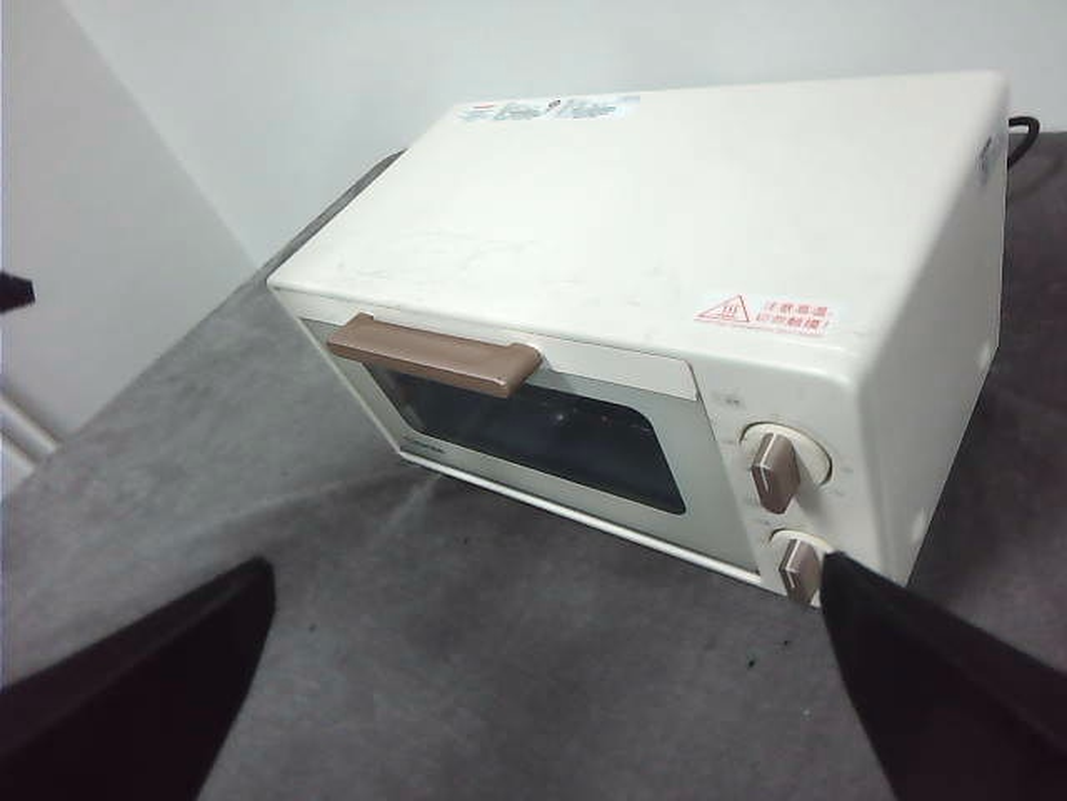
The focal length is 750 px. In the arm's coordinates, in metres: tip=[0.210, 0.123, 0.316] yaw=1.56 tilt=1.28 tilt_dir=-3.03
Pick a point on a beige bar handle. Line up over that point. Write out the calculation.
Beige bar handle: pixel (460, 362)
Where the gripper would land: below the picture
Error right in the picture ≈ -0.081 m
Error up in the picture ≈ 0.210 m
Picture right, in the arm's axes = (cos(yaw), sin(yaw)) = (cos(1.56), sin(1.56)) = (0.011, 1.000)
Picture up, in the arm's axes = (-sin(yaw), cos(yaw)) = (-1.000, 0.011)
Move = error right × picture right + error up × picture up = -0.081 × (0.011, 1.000) + 0.210 × (-1.000, 0.011) = (-0.211, -0.079) m
New position = tip + move = (0.210, 0.123) + (-0.211, -0.079) = (-0.001, 0.044) m
Distance to move = √((-0.211)² + (-0.079)²) = 0.225 m
Lined up before moving (within 0.02 m)? 0.225 ≥ 0.02, so no
